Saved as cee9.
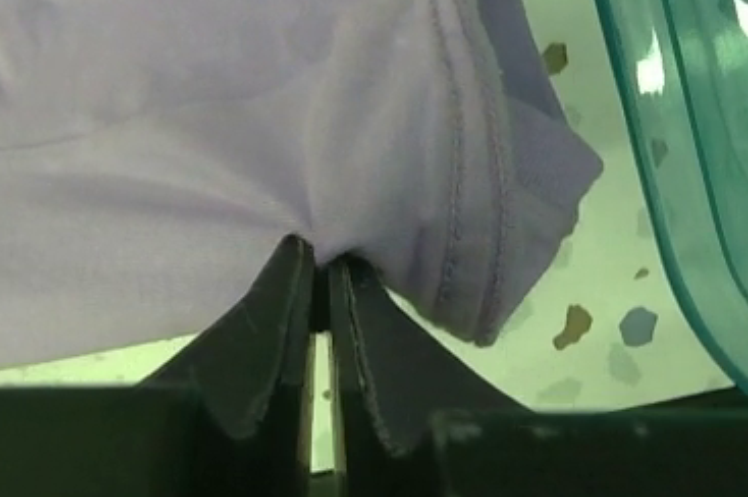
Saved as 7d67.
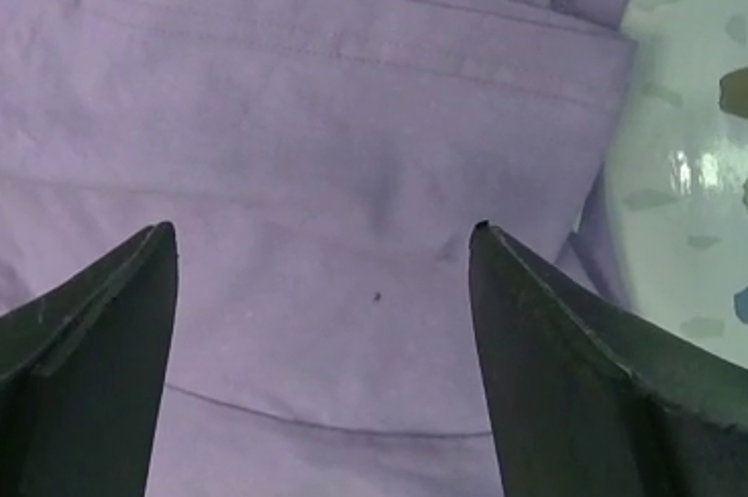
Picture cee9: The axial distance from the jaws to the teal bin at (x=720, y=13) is 10.4 cm.
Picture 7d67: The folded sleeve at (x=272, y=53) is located 11.5 cm from the end effector's fingertips.
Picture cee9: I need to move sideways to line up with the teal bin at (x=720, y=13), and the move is 12.0 cm to the right.
